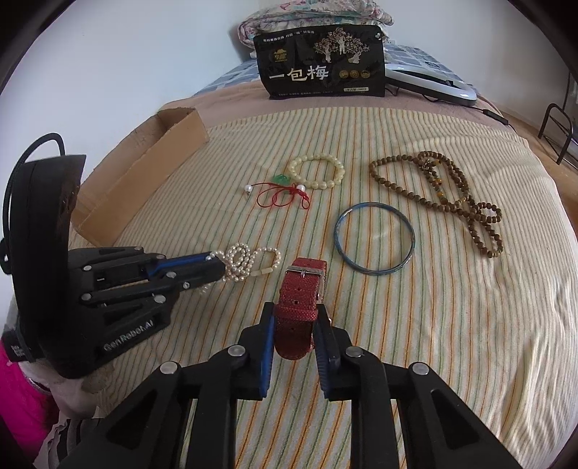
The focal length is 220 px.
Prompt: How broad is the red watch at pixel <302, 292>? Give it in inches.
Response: roughly 0.8 inches

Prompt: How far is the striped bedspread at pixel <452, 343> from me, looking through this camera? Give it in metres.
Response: roughly 0.118 metres

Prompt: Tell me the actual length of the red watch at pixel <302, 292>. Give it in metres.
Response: roughly 0.057 metres

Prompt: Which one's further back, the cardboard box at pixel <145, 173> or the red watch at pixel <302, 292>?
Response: the cardboard box

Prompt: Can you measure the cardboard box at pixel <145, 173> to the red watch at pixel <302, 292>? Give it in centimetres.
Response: roughly 28.3 centimetres

